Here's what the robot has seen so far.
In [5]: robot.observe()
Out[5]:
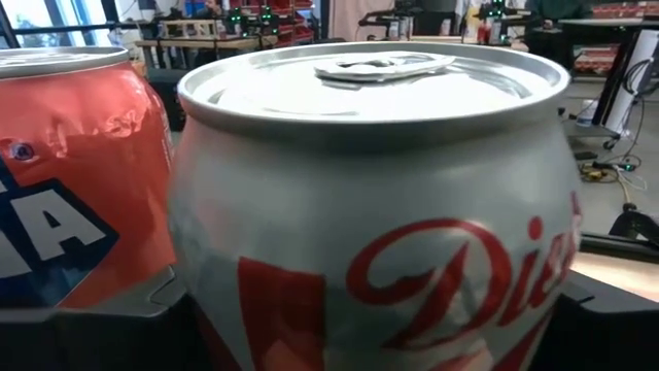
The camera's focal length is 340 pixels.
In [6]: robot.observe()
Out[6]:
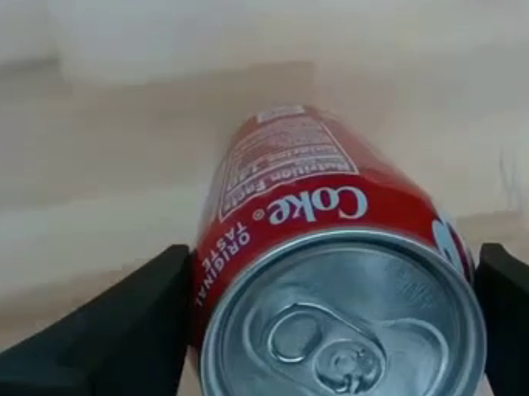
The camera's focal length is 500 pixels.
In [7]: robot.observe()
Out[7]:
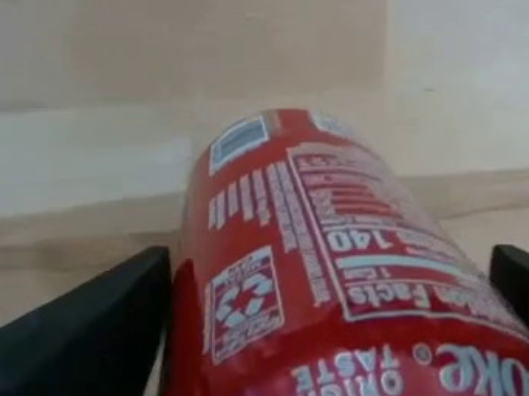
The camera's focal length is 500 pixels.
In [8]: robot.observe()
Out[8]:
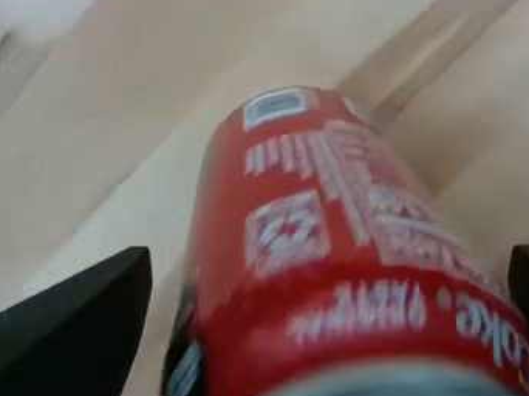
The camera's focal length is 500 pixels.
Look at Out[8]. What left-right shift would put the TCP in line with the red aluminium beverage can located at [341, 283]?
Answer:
Left: 4 millimetres
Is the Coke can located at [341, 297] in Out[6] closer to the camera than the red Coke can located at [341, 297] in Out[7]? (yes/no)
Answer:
No
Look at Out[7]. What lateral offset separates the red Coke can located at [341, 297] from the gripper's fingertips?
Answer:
Left: 5 millimetres
